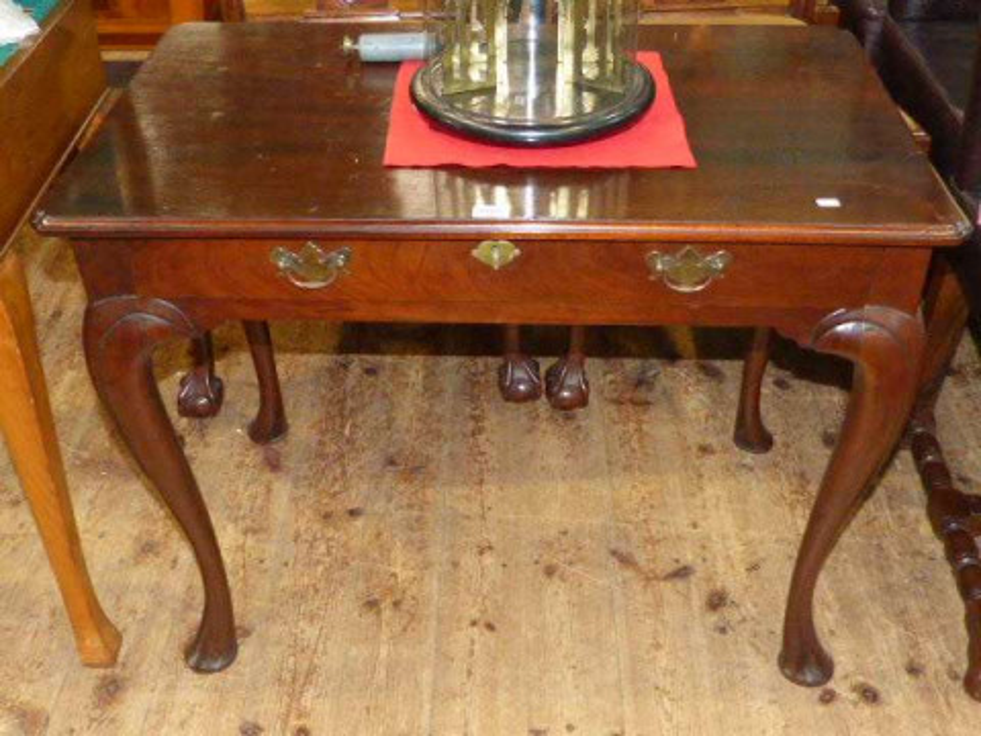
(1) what is distance of the surface at (632, 610) to the camera
[a] 7.2 feet [b] 12.5 feet [c] 21.5 feet [d] 37.1 feet
Solution: a
(2) How far does the camera sit from the wooden table leg at (158, 444)?
[a] 4.3 feet [b] 6.3 feet
Solution: b
(3) camera to the mahogany side table at (501, 246) distance pls
[a] 5.8 feet [b] 12.5 feet
Solution: a
